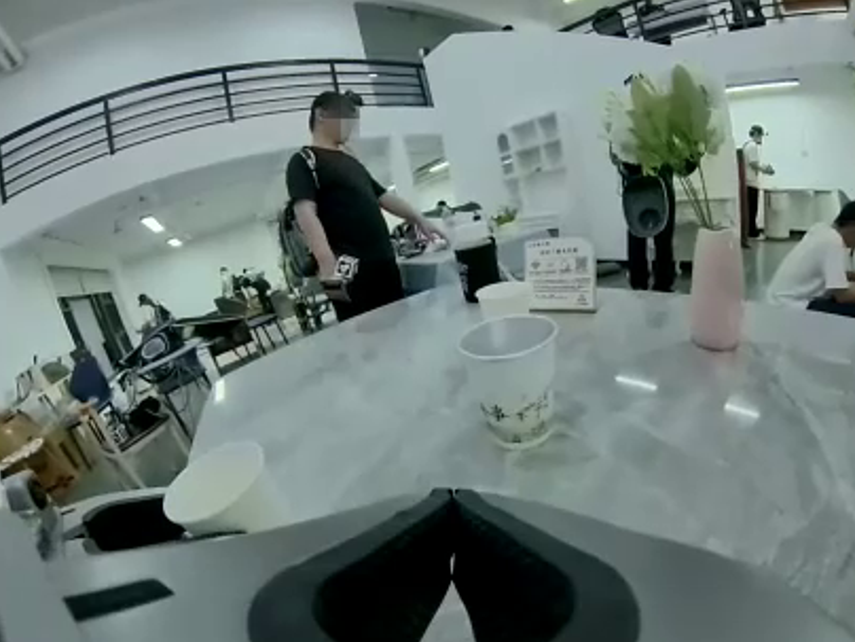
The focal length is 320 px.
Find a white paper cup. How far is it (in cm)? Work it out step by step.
Pixel: (500, 299)
Edges: (479, 303), (532, 295)
Span in pixels = √((532 − 479)² + (303 − 295)²) = 54 px
Actual span ≈ 6.6 cm
Depth = focal length × actual span ÷ span in pixels = 320 × 6.6 ÷ 54 = 39.1 cm
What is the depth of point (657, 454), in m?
0.196
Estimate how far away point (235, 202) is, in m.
4.140
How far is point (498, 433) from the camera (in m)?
0.236
